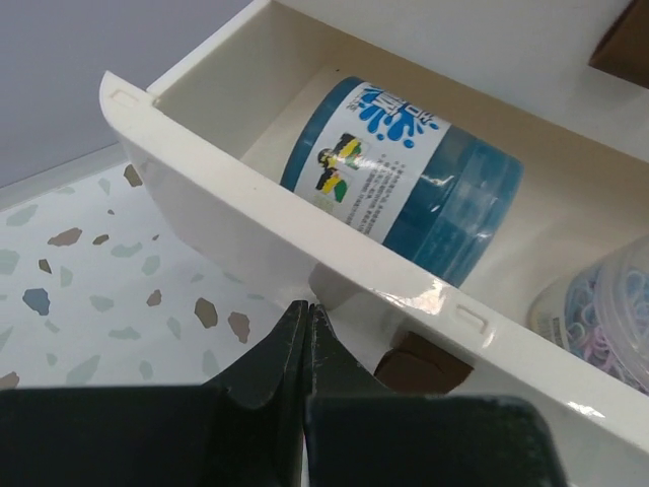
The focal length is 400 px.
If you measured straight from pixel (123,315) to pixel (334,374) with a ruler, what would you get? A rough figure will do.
About 21 centimeters
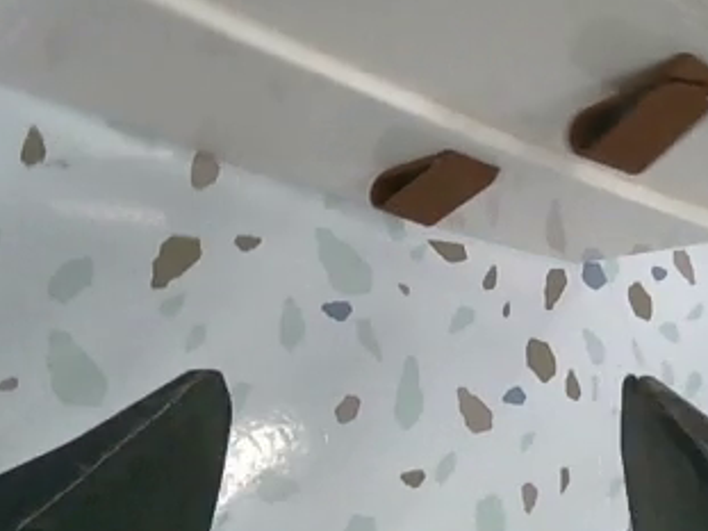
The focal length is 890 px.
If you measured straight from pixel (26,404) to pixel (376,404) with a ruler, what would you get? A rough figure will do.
About 11 centimeters
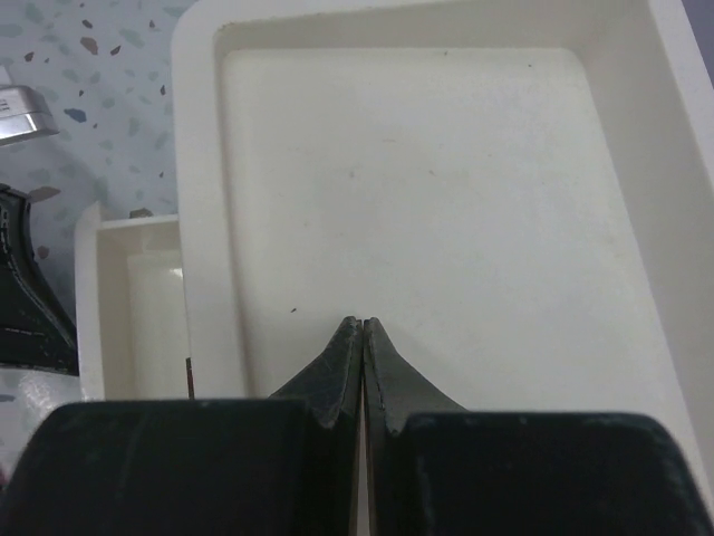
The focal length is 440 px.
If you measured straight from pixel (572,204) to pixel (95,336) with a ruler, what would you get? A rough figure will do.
About 32 centimeters
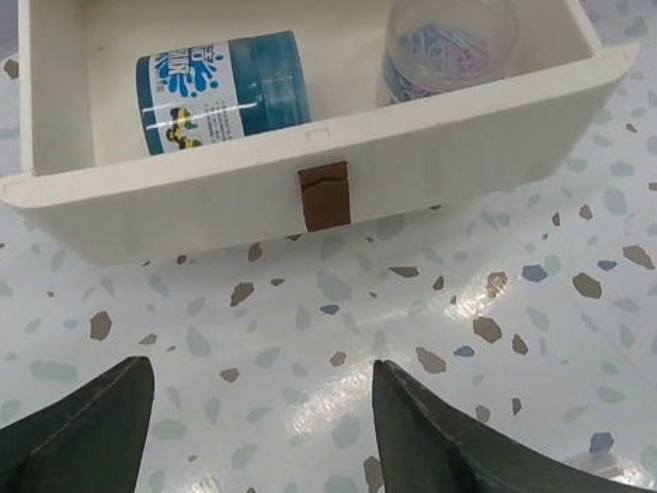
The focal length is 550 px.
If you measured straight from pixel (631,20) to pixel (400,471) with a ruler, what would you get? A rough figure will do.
About 45 centimeters
